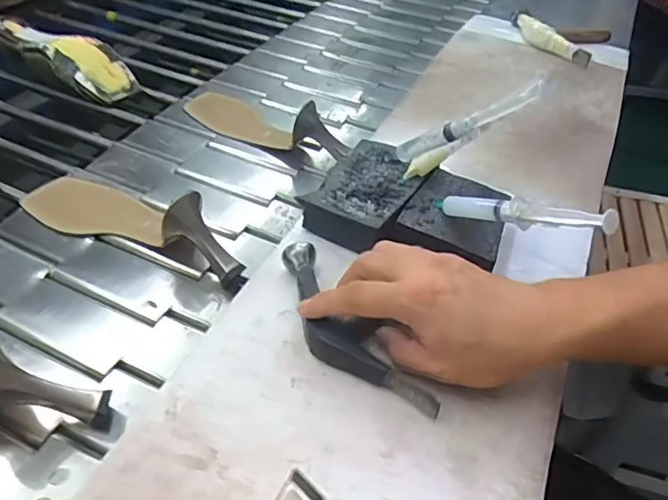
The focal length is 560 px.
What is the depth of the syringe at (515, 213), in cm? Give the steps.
Opposite edges: (434, 203), (618, 226)
Actual size ~ 13.9 cm
Apparent size = sqrt((618 - 434)**2 + (226 - 203)**2) = 185 px
Depth = focal length * actual size / apparent size = 560 * 13.9 / 185 = 42.1 cm
